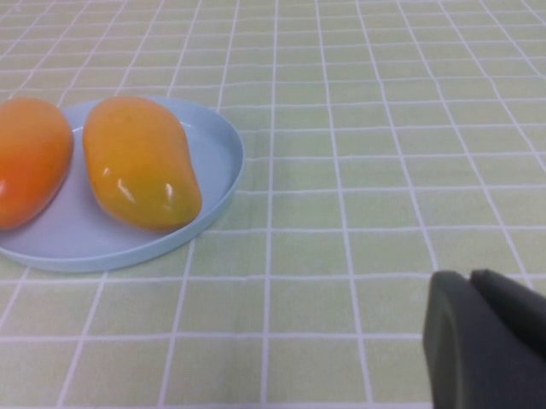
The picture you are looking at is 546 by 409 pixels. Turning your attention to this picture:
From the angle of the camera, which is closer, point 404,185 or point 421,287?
point 421,287

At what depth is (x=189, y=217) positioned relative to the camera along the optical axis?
0.32 meters

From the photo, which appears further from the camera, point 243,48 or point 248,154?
point 243,48

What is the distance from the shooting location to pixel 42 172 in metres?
0.34

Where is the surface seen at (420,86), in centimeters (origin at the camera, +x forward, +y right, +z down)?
(50.2, 14.3, -12.5)

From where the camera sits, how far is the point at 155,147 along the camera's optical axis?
32.8 centimetres

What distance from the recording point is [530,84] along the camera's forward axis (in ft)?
1.63

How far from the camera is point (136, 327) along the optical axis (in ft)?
0.95

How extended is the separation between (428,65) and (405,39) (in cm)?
7.2

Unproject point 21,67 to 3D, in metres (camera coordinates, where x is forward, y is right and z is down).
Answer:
(0.582, -0.278, -0.165)

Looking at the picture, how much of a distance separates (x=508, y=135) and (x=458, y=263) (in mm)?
167

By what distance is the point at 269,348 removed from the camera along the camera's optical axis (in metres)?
0.28

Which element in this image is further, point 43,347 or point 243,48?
point 243,48

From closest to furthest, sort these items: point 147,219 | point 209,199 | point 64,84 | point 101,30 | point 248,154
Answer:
point 147,219 < point 209,199 < point 248,154 < point 64,84 < point 101,30

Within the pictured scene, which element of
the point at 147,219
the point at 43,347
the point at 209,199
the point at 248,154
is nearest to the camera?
the point at 43,347

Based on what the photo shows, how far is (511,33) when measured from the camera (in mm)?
595

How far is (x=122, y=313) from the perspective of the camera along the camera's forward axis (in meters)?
0.30

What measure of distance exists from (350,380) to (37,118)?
273 millimetres

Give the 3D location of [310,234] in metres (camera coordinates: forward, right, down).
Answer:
(0.343, 0.026, 0.013)

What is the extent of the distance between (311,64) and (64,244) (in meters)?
0.33

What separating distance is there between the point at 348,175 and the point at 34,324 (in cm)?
23.5

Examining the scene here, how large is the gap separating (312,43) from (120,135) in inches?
13.22

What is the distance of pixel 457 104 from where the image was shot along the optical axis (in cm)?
47.2
